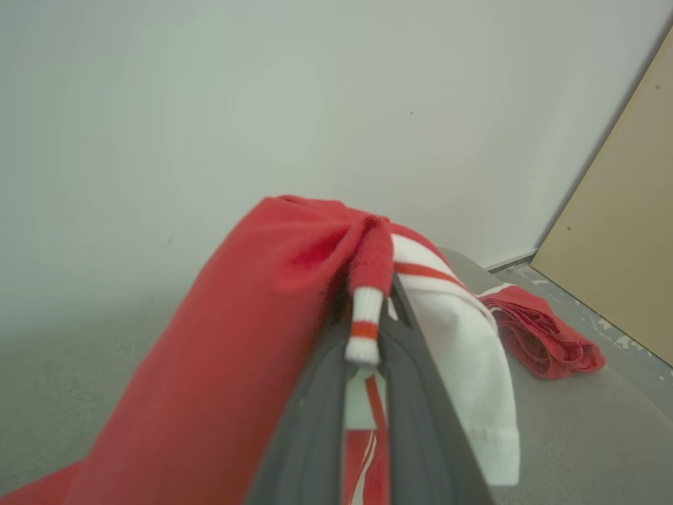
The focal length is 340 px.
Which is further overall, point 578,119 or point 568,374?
point 578,119

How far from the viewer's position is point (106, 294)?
47.0 centimetres

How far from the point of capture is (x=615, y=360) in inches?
38.36

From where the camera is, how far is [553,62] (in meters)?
0.725

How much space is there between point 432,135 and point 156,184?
1.567ft

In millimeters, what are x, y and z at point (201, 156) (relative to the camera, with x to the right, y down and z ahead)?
(-170, -122, 445)

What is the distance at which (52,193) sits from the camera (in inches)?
14.97

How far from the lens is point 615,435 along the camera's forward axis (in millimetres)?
359

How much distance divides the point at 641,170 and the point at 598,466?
3.508ft

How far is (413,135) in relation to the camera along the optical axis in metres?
0.620

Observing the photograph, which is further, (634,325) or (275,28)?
(634,325)

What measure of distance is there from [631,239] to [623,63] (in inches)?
21.20

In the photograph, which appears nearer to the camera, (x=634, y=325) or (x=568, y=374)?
(x=568, y=374)

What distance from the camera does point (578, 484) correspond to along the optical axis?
0.987ft

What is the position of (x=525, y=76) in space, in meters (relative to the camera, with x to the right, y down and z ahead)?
(0.403, -0.379, 0.699)

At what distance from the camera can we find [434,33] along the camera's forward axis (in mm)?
531

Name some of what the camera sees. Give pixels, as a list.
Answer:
- striped white cuff [365,329]

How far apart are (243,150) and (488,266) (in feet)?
3.072
